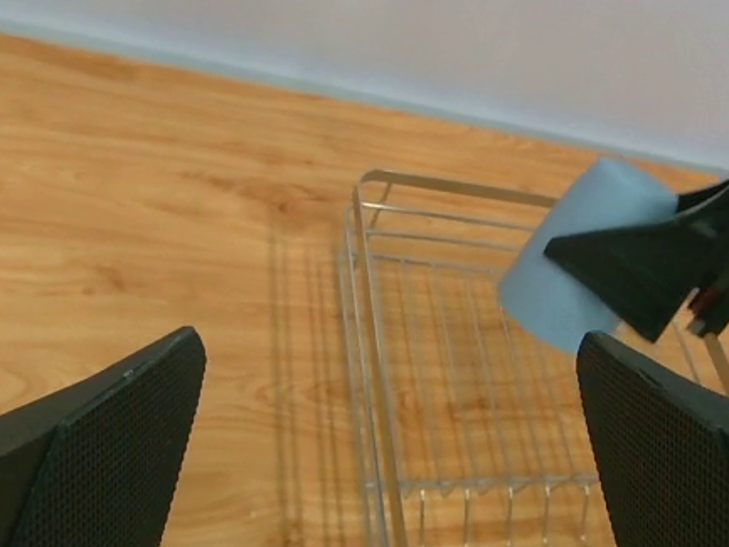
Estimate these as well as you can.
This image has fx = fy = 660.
Of the pair the point at (180, 15) and the point at (351, 93), the one farther out is the point at (351, 93).
The point at (580, 241) lies at roughly 35.6 centimeters from the camera.
Measured from the camera, the point at (573, 419) is 57.1 centimeters away.
Of the point at (438, 246) and the point at (261, 355), the lower depth value goes to the point at (261, 355).
The picture puts the point at (473, 39) at a depth of 68.3 centimeters.
